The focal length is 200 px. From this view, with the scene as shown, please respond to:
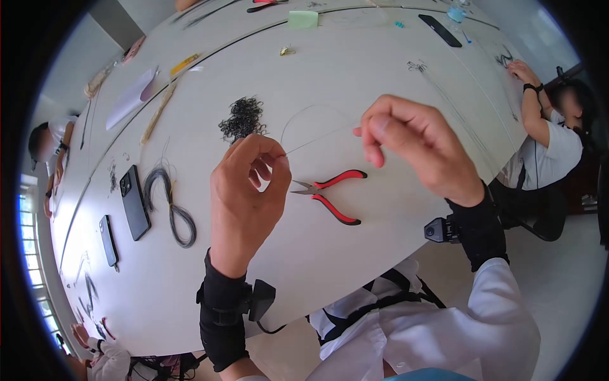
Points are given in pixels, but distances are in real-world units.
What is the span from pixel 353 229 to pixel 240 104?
301mm

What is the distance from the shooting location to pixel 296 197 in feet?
0.994

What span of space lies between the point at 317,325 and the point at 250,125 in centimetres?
49.5

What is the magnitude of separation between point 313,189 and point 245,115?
181mm

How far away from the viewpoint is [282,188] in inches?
7.39

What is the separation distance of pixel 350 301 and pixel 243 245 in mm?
360

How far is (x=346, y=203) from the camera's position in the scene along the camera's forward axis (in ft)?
0.989

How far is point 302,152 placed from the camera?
0.998 feet

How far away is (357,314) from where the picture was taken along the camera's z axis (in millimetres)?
375

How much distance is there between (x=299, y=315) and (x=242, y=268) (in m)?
0.186

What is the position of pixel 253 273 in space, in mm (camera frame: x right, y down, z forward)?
(-109, 124, 303)

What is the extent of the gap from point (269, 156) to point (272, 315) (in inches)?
10.60

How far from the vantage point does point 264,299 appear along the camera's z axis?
0.726 feet

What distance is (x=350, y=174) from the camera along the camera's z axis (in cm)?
30.0

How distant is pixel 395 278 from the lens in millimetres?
437

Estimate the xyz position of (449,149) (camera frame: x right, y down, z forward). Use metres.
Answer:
(0.105, -0.040, 0.125)

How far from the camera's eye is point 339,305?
431mm

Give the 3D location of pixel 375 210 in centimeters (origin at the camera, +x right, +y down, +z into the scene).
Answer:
(9.4, 1.6, 30.3)
